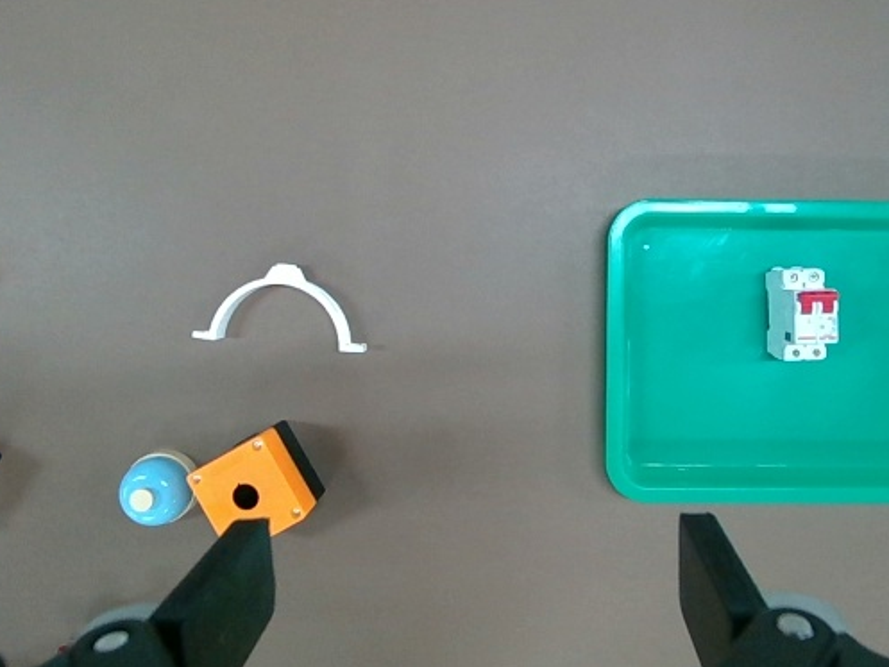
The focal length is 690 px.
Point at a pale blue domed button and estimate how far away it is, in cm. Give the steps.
Pixel: (156, 498)
Edge pixels: (156, 453), (156, 524)
Apparent span = 524 - 453 = 71 px
Actual span ≈ 6.0 cm
Distance = focal length × actual span / apparent span = 690 × 6.0 / 71 = 58.3 cm
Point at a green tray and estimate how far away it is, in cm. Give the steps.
Pixel: (718, 421)
Edge pixels: (797, 202), (797, 501)
Apparent span = 501 - 202 = 299 px
Actual span ≈ 26.0 cm
Distance = focal length × actual span / apparent span = 690 × 26.0 / 299 = 60.0 cm
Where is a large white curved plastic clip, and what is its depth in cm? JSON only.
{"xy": [285, 274], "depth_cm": 60.8}
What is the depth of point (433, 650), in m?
0.630
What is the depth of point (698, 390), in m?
0.625
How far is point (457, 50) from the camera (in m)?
0.618
